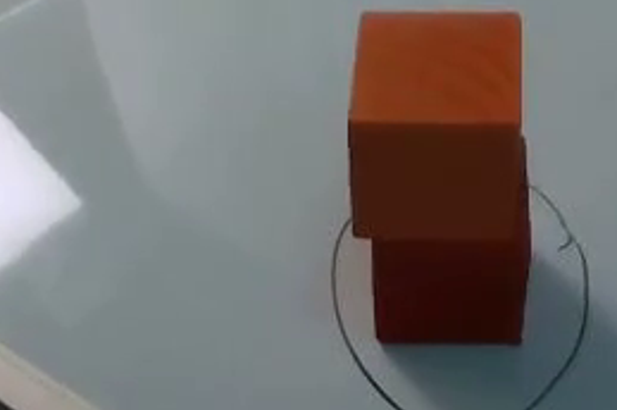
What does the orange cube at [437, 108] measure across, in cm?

4.8 centimeters.

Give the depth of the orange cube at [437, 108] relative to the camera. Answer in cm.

40.7 centimeters.

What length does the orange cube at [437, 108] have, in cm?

6.7 centimeters.

